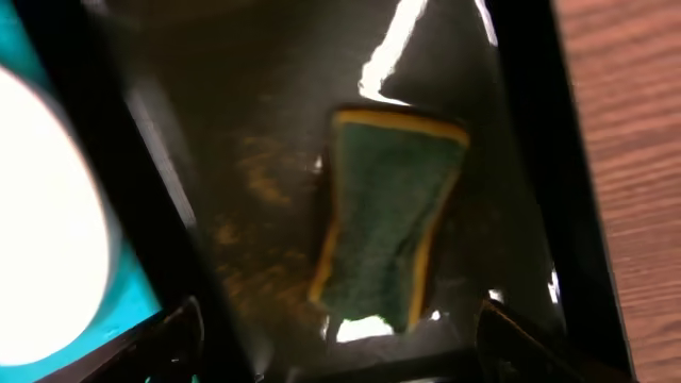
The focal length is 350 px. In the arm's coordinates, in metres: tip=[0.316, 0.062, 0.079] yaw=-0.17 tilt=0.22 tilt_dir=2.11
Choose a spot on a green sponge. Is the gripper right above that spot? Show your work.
Green sponge: pixel (385, 217)
Where the gripper would land: (357, 235)
Offset right in the picture ≈ 0.013 m
Offset up in the picture ≈ 0.009 m
Picture right, in the arm's axes = (cos(yaw), sin(yaw)) = (cos(-0.17), sin(-0.17)) = (0.986, -0.169)
Picture up, in the arm's axes = (-sin(yaw), cos(yaw)) = (0.169, 0.986)
Move = offset right × picture right + offset up × picture up = 0.013 × (0.986, -0.169) + 0.009 × (0.169, 0.986) = (0.014, 0.007) m
Target = tip + move = (0.316, 0.062) + (0.014, 0.007) = (0.330, 0.069) m
Length of the move = √(0.014² + 0.007²) = 0.016 m
Lined up (within 0.02 m)? 0.016 < 0.02, so yes
